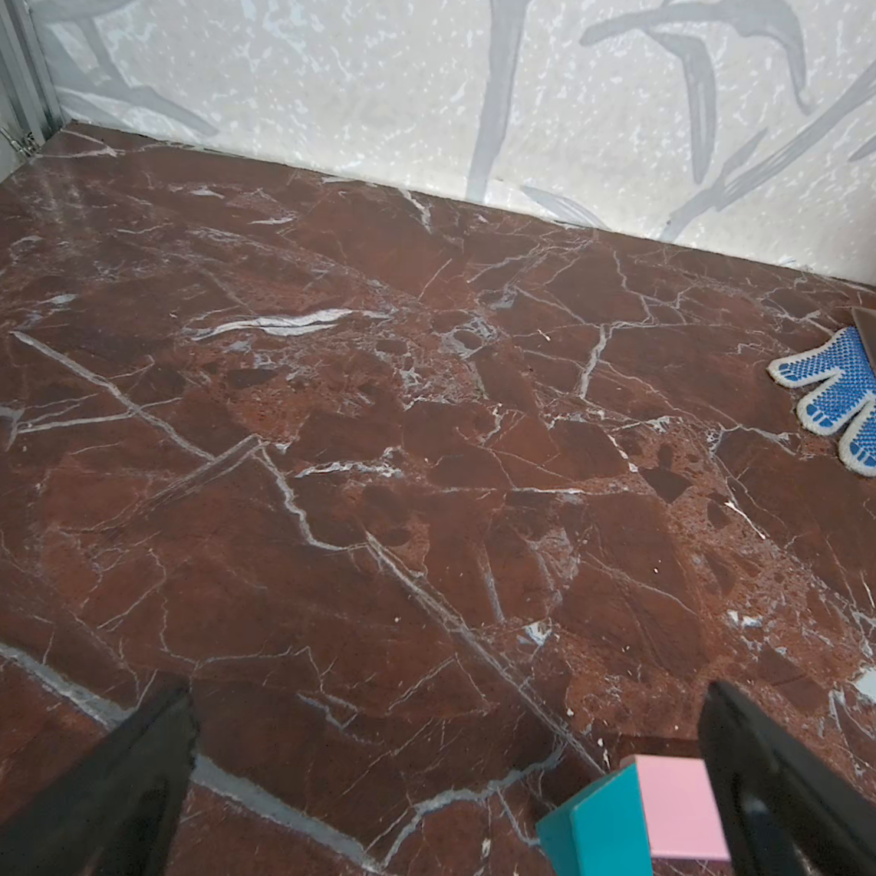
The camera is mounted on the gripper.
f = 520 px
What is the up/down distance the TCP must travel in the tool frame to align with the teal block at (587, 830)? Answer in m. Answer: down: 0.103
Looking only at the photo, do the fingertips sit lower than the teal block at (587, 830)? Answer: no
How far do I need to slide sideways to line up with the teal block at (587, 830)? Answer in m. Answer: right: 0.047
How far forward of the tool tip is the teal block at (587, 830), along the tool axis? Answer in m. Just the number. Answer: 0.033
